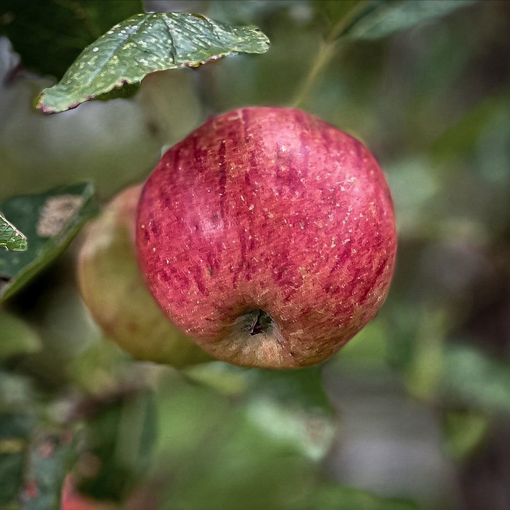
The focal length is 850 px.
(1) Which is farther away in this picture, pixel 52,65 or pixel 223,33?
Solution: pixel 52,65
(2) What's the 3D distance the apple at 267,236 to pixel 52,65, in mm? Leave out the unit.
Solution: 106
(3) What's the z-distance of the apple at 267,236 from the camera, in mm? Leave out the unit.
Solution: 220
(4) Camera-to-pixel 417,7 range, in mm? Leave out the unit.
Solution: 300
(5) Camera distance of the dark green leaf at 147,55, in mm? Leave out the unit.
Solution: 205
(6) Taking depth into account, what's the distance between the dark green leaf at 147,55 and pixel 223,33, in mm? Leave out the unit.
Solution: 21
